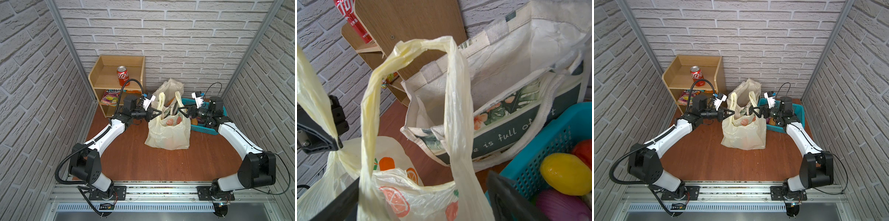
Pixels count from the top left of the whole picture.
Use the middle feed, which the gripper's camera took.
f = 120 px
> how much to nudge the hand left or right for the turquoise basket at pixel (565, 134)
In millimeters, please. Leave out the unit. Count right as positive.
246
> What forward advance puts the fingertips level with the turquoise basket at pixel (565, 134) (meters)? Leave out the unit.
0.113
